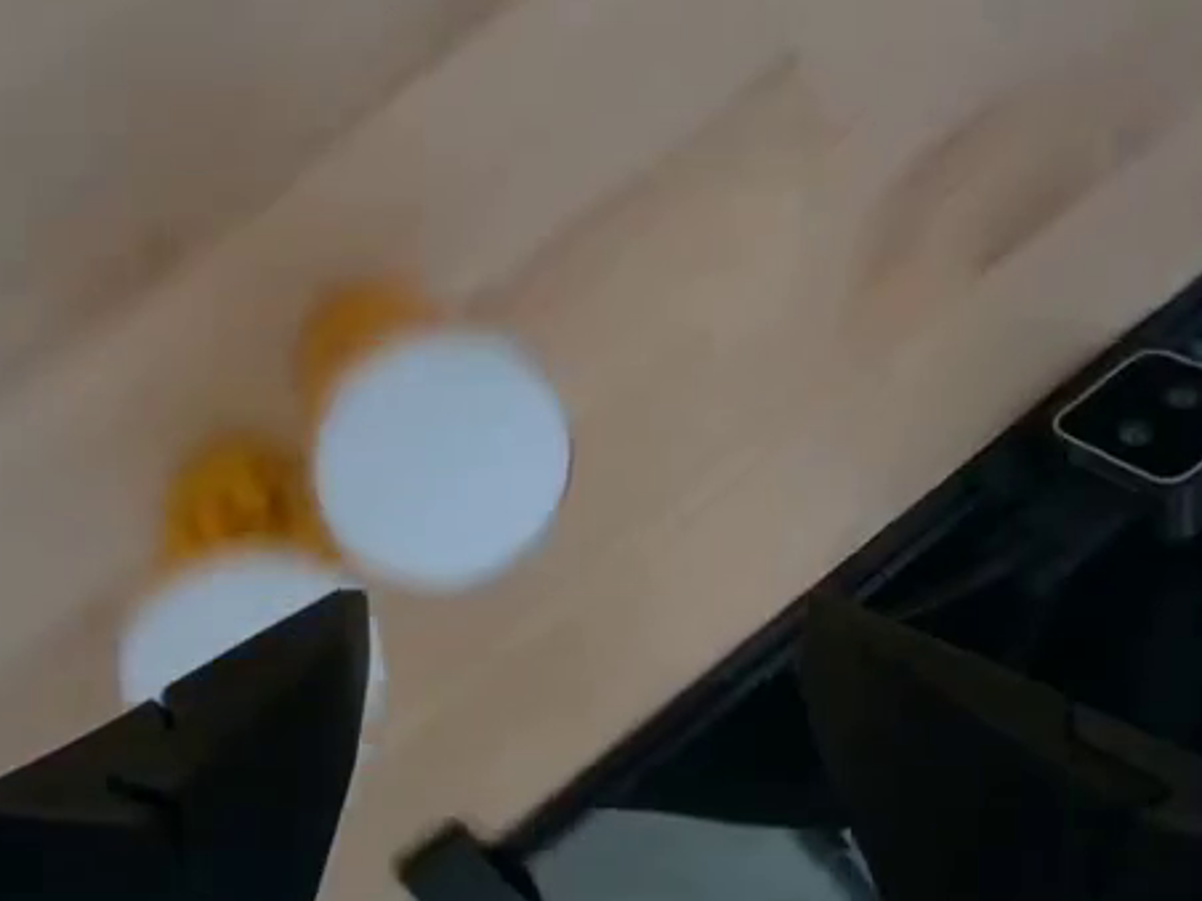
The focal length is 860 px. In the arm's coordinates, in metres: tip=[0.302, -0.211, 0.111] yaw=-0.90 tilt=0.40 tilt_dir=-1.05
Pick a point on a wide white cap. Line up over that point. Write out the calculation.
Wide white cap: pixel (442, 437)
Spot straight below the gripper: (487, 516)
Gap right in the image ≈ -0.007 m
Gap up in the image ≈ 0.015 m
Image right, in the arm's axes = (cos(yaw), sin(yaw)) = (cos(-0.90), sin(-0.90)) = (0.622, -0.783)
Image up, in the arm's axes = (-sin(yaw), cos(yaw)) = (0.783, 0.622)
Move = gap right × image right + gap up × image up = -0.007 × (0.622, -0.783) + 0.015 × (0.783, 0.622) = (0.007, 0.015) m
Goal = tip + move = (0.302, -0.211) + (0.007, 0.015) = (0.309, -0.196) m
Distance to move = √(0.007² + 0.015²) = 0.017 m
Lined up already (within 0.02 m)? 0.017 < 0.02, so yes
